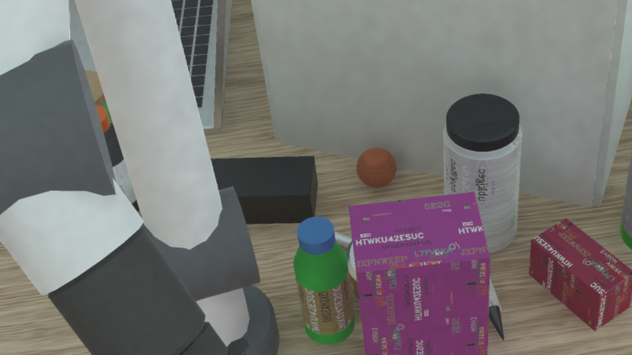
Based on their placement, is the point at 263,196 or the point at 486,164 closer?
the point at 486,164

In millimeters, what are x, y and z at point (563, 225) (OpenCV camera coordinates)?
(218, 42, 912)

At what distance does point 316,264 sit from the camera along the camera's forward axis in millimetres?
839

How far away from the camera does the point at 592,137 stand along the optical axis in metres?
0.928

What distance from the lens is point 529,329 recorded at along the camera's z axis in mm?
896

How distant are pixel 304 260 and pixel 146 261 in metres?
0.348

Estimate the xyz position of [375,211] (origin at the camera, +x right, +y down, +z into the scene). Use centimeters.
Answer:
(4.5, 2.5, 78.1)

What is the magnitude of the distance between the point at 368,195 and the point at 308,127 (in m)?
0.097

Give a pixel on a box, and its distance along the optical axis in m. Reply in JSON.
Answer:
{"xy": [581, 274], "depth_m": 0.872}

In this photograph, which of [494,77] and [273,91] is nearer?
[494,77]

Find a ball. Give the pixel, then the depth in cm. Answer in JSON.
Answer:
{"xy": [376, 167], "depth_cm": 100.8}

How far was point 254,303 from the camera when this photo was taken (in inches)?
35.52

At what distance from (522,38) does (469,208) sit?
0.189 metres

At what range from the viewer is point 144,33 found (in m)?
0.682

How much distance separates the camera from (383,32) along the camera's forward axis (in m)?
0.936

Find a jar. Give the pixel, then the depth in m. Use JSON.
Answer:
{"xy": [485, 161], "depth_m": 0.871}

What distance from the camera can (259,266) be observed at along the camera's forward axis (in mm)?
978

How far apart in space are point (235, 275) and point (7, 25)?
357 mm

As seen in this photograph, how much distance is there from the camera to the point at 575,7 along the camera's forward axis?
2.756 ft

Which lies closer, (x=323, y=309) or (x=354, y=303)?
(x=323, y=309)
